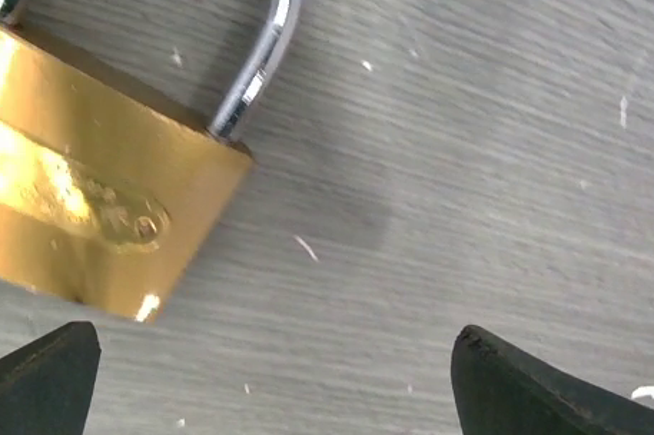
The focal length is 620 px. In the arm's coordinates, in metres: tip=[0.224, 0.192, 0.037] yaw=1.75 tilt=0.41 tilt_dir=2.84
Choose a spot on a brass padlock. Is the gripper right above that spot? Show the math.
Brass padlock: at (59, 178)
Where the gripper would land: (251, 283)
Gap right in the picture ≈ -0.042 m
Gap up in the picture ≈ 0.041 m
Picture right, in the arm's axes = (cos(yaw), sin(yaw)) = (cos(1.75), sin(1.75)) = (-0.178, 0.984)
Picture up, in the arm's axes = (-sin(yaw), cos(yaw)) = (-0.984, -0.178)
Move = gap right × picture right + gap up × picture up = -0.042 × (-0.178, 0.984) + 0.041 × (-0.984, -0.178) = (-0.033, -0.049) m
Goal = tip + move = (0.224, 0.192) + (-0.033, -0.049) = (0.191, 0.143) m
Distance to move = √((-0.033)² + (-0.049)²) = 0.059 m
Lined up (within 0.02 m)? 0.059 ≥ 0.02, so no
